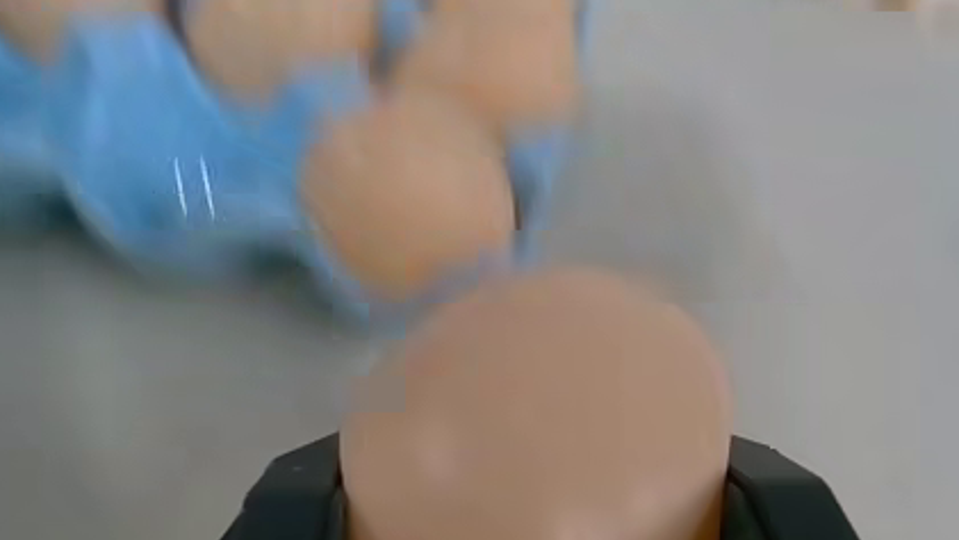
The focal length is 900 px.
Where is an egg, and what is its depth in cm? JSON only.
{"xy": [536, 447], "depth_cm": 7.5}
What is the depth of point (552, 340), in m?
0.083
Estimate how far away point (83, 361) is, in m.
0.177
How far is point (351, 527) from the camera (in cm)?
7.8
